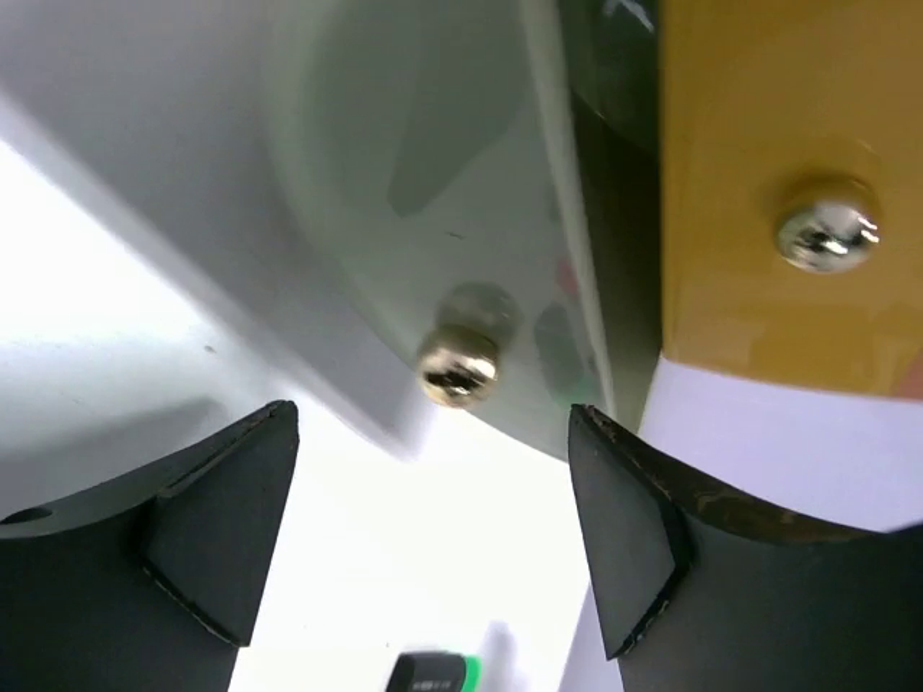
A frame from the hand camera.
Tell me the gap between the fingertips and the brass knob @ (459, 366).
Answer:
The brass knob @ (459, 366) is 1.6 centimeters away.
